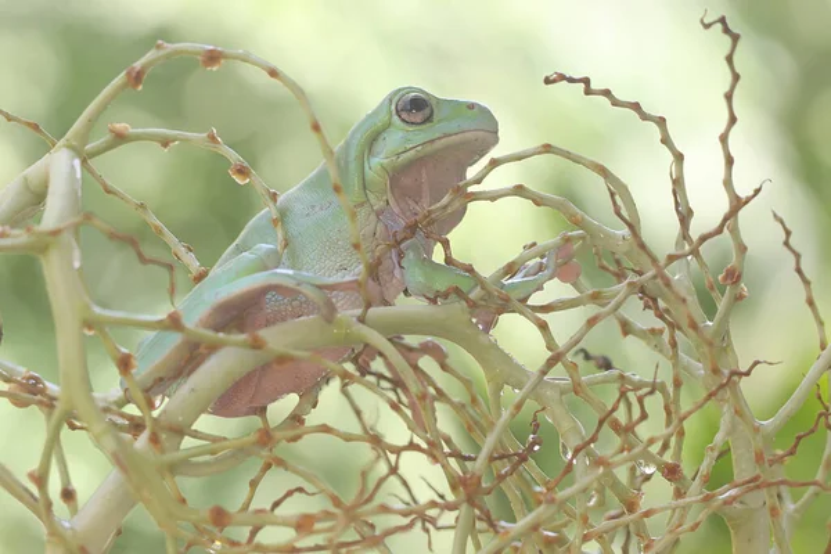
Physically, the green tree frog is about 80 mm in length.
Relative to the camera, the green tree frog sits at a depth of 298 mm.
